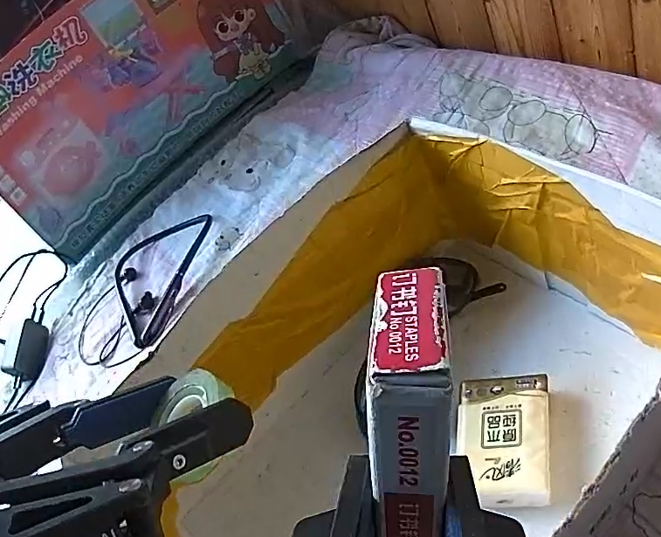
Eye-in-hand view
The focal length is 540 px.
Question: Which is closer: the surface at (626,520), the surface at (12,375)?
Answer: surface at (626,520)

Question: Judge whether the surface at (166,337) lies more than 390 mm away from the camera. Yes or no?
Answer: no

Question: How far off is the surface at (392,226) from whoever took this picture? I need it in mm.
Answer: 371

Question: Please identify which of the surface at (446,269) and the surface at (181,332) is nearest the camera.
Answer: surface at (181,332)

